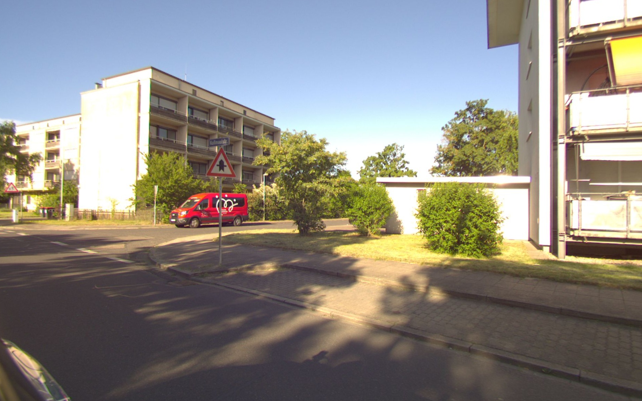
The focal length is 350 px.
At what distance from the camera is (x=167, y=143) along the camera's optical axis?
103ft

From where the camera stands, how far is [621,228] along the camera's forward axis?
9.36 metres

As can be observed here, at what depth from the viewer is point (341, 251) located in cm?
1031

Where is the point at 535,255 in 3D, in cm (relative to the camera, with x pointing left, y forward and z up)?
(-650, 1079, -163)

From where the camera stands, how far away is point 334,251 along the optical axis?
1026 cm

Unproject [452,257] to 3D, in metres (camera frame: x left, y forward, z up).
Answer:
(-3.43, 9.20, -1.46)

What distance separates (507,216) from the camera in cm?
954

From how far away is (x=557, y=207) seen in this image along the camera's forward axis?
440 inches

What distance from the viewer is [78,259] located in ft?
32.1

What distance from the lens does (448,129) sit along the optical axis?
4418 cm

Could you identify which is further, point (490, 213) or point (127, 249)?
point (127, 249)

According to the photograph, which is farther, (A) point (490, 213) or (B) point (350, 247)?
(B) point (350, 247)

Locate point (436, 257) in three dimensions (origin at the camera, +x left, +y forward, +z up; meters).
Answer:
(-2.99, 9.13, -1.44)

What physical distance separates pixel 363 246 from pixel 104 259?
7.93 metres

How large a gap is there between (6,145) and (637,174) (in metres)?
53.3

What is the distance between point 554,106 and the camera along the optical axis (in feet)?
37.0

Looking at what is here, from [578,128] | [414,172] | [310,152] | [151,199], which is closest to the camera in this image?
[578,128]

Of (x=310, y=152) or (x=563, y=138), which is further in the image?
(x=310, y=152)

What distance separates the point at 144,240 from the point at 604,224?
54.9 feet

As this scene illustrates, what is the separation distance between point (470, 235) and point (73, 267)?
10079 millimetres

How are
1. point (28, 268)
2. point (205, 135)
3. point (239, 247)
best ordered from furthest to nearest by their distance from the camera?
point (205, 135)
point (239, 247)
point (28, 268)

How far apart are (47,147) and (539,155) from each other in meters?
59.7

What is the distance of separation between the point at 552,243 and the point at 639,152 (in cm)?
340
